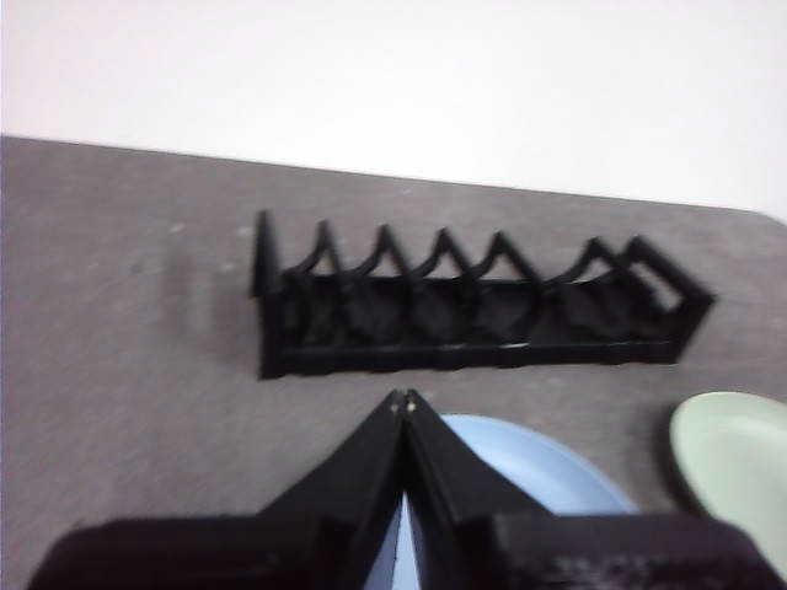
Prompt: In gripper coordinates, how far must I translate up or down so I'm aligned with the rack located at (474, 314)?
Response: Down 9.8 centimetres.

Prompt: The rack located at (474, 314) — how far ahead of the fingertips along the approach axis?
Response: 29.7 centimetres.

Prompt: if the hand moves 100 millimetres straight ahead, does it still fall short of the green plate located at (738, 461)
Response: Yes.

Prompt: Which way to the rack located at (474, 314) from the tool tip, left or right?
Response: Right.

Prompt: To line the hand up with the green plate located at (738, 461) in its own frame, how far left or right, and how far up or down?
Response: Right 26.3 centimetres, down 20.4 centimetres.

